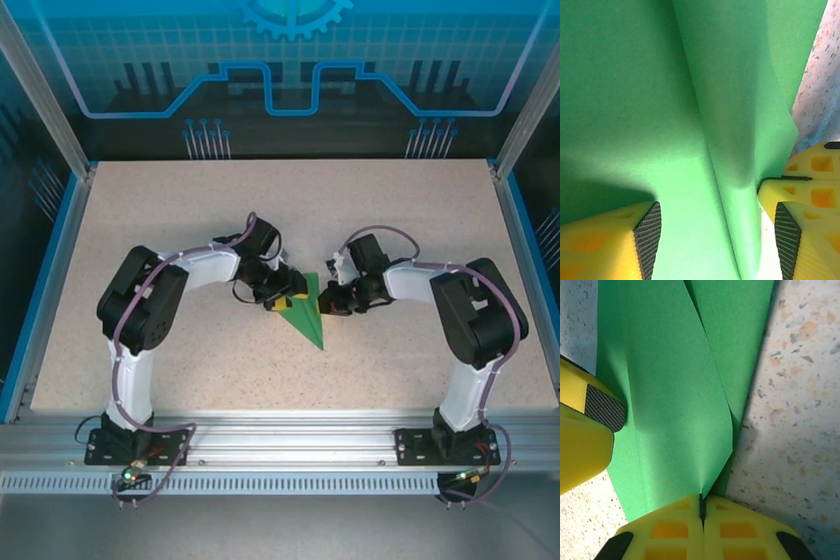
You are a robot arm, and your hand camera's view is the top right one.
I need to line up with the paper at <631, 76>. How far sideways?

Roughly 0.8 inches left.

